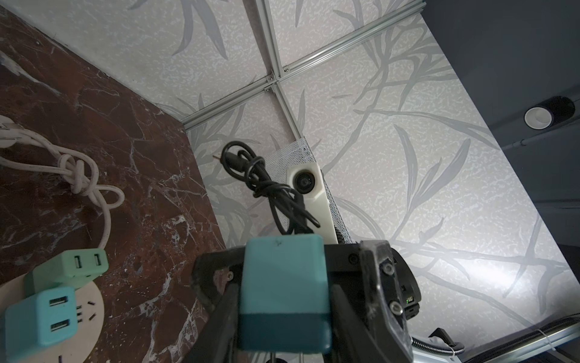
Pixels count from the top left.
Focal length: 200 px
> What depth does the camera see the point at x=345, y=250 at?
15.9 cm
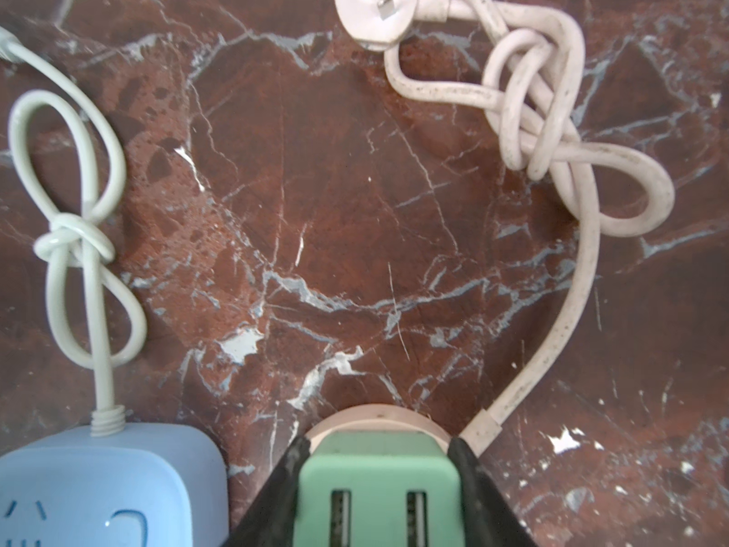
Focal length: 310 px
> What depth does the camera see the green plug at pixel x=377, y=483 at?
7.4 cm
